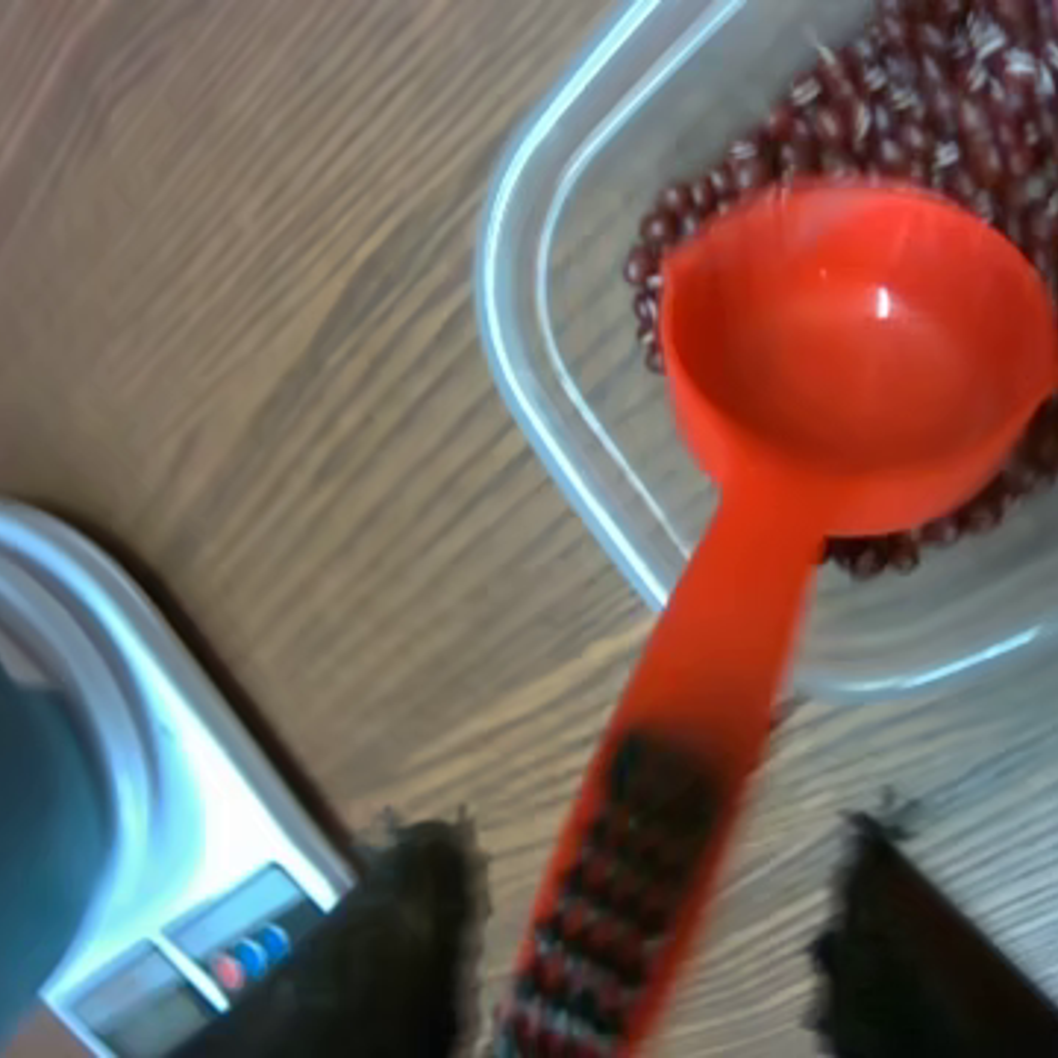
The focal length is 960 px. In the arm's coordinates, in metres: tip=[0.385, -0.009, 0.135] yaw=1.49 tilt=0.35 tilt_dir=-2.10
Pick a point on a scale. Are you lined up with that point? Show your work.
Scale: pixel (227, 871)
Where the gripper would land: (796, 637)
Error right in the picture ≈ -0.185 m
Error up in the picture ≈ -0.127 m
Picture right, in the arm's axes = (cos(yaw), sin(yaw)) = (cos(1.49), sin(1.49)) = (0.081, 0.997)
Picture up, in the arm's axes = (-sin(yaw), cos(yaw)) = (-0.997, 0.081)
Move = error right × picture right + error up × picture up = -0.185 × (0.081, 0.997) + (-0.127) × (-0.997, 0.081) = (0.112, -0.195) m
Goal = tip + move = (0.385, -0.009) + (0.112, -0.195) = (0.497, -0.204) m
Length of the move = √(0.112² + (-0.195)²) = 0.225 m
Lined up (within 0.02 m)? 0.225 ≥ 0.02, so no
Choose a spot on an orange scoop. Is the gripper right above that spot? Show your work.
Orange scoop: pixel (862, 342)
Where the gripper would land: (796, 637)
Error right in the picture ≈ 0.004 m
Error up in the picture ≈ 0.045 m
Picture right, in the arm's axes = (cos(yaw), sin(yaw)) = (cos(1.49), sin(1.49)) = (0.081, 0.997)
Picture up, in the arm's axes = (-sin(yaw), cos(yaw)) = (-0.997, 0.081)
Move = error right × picture right + error up × picture up = 0.004 × (0.081, 0.997) + 0.045 × (-0.997, 0.081) = (-0.045, 0.008) m
Goal = tip + move = (0.385, -0.009) + (-0.045, 0.008) = (0.340, -0.001) m
Length of the move = √((-0.045)² + 0.008²) = 0.046 m
Lined up (within 0.02 m)? 0.046 ≥ 0.02, so no
